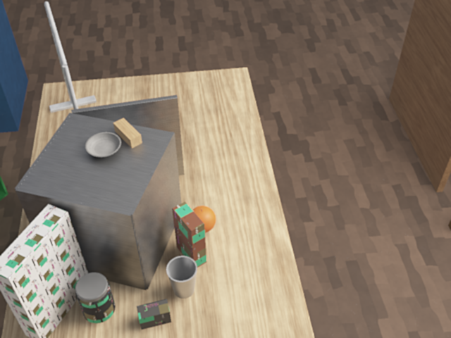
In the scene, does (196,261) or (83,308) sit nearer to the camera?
(83,308)

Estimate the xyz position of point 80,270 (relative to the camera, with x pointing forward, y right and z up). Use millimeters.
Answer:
(1403, -363, -253)

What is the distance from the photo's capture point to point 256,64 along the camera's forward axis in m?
3.513

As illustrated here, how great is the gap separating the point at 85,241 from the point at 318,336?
1239mm

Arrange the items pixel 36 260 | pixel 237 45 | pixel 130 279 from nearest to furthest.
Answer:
pixel 36 260 → pixel 130 279 → pixel 237 45

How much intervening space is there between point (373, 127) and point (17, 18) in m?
2.546

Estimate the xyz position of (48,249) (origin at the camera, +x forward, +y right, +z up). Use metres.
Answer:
(1.240, -0.393, -0.179)

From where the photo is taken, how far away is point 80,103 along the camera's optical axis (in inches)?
77.19

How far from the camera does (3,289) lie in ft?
3.953

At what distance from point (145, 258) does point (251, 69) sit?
228.6cm

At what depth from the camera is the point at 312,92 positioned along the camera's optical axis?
331.5 cm

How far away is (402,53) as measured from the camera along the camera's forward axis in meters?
3.016

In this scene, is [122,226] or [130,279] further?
[130,279]

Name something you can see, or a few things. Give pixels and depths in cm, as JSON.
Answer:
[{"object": "box", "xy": [153, 314], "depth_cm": 134.6}]

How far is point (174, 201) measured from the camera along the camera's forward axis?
153.8 centimetres

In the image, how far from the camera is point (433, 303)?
92.29 inches

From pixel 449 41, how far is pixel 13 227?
2.171 meters

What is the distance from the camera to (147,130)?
4.663ft
